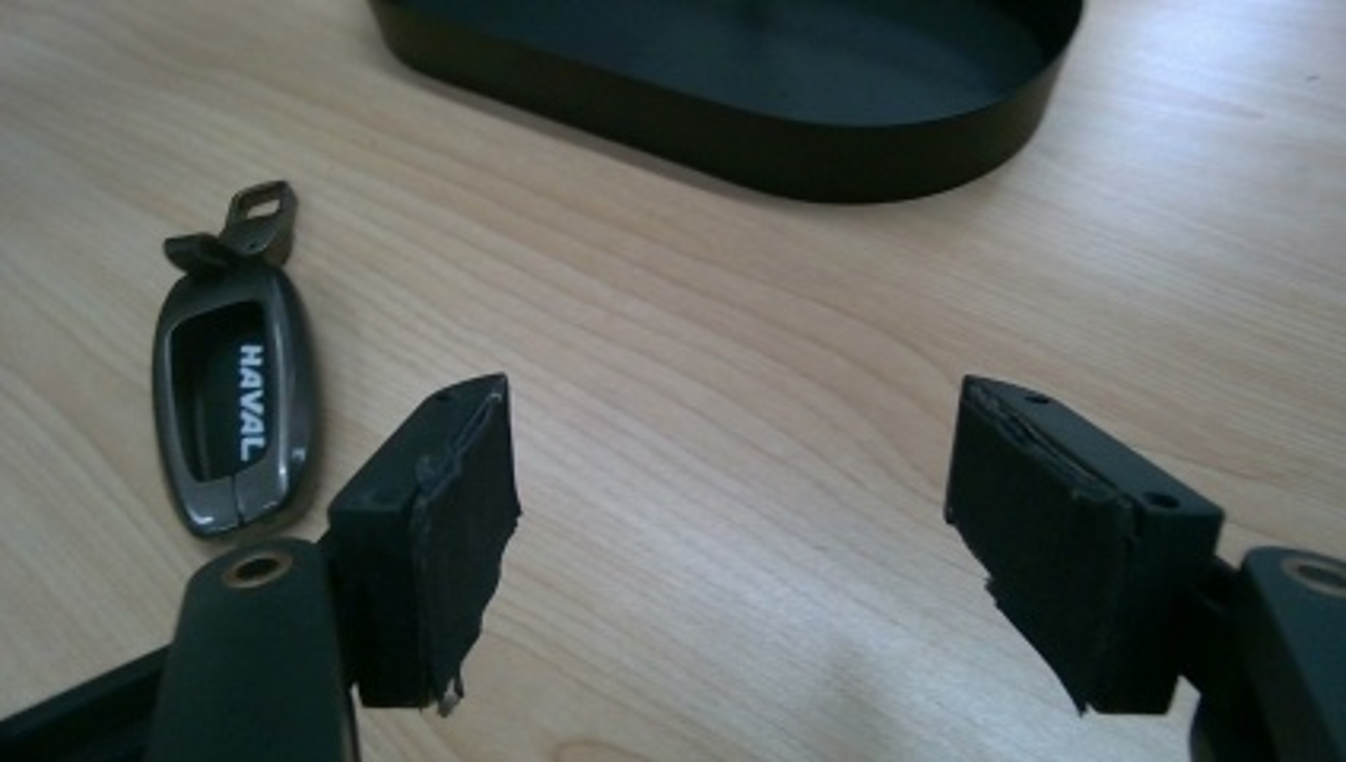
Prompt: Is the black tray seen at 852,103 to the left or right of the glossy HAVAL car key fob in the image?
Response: right

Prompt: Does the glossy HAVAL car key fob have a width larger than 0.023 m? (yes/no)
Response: yes

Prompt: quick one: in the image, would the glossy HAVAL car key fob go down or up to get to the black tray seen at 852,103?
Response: up

